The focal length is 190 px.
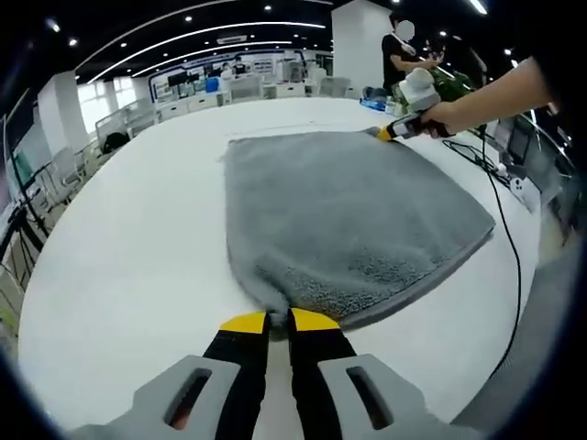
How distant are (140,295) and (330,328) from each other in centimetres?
15.8

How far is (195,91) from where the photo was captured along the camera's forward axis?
4.14 m

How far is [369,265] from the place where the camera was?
139mm

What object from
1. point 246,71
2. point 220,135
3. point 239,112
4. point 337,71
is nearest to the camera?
point 220,135

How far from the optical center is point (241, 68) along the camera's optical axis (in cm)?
433.9

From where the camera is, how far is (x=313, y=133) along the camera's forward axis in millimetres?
364

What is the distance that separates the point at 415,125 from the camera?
276 mm

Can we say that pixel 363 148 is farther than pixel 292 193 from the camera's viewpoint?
Yes

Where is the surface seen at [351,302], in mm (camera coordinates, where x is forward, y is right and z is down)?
(119, 44, 54)

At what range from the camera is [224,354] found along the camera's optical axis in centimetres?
6.4

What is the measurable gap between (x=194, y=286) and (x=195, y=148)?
1.109 feet

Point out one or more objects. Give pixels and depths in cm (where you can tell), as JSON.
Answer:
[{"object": "standing person", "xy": [400, 55]}, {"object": "black cable", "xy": [509, 237]}, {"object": "grey towel", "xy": [349, 214], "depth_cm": 18.6}, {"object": "white table", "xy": [138, 247], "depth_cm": 16.8}]

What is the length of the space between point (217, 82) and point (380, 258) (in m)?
3.51

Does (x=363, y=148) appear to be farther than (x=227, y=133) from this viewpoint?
No

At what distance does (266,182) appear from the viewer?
0.24 m

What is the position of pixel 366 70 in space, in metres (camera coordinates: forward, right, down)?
(2.158, 1.239, -2.398)

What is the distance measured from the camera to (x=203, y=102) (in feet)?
6.64

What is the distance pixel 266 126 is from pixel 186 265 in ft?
1.32
